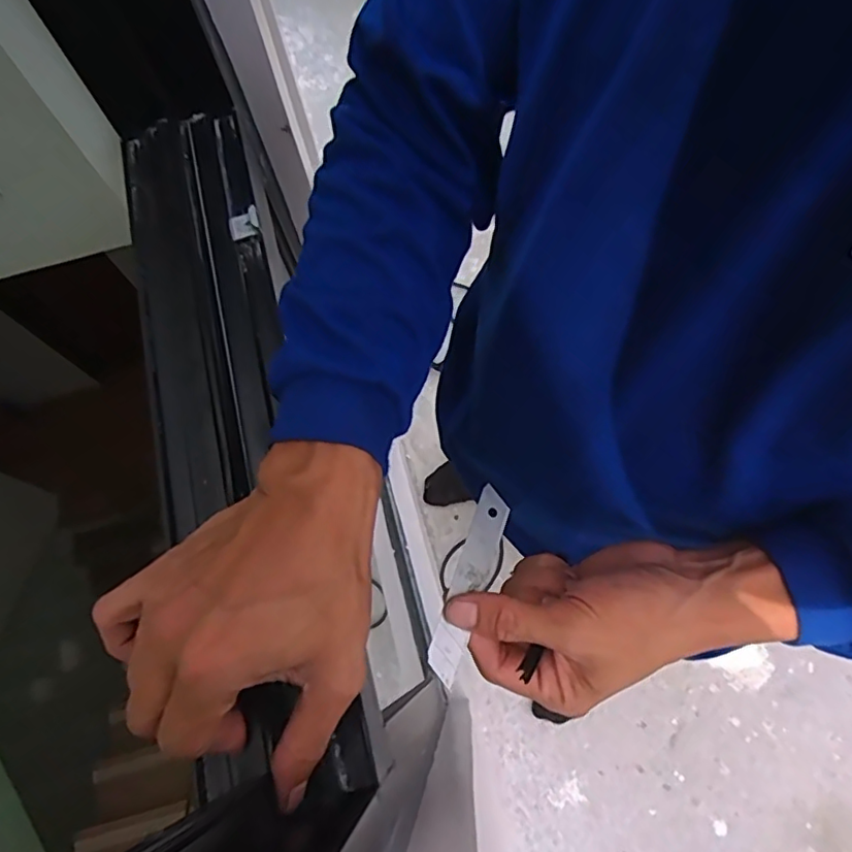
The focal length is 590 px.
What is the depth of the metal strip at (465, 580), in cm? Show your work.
Edges: (501, 497), (436, 675)
Physical size ≈ 9.8 cm
Size in pixels = √((501 - 436)² + (675 - 497)²) = 189 px
Distance = focal length · physical size / size in pixels = 590 · 9.8 / 189 = 30.6 cm
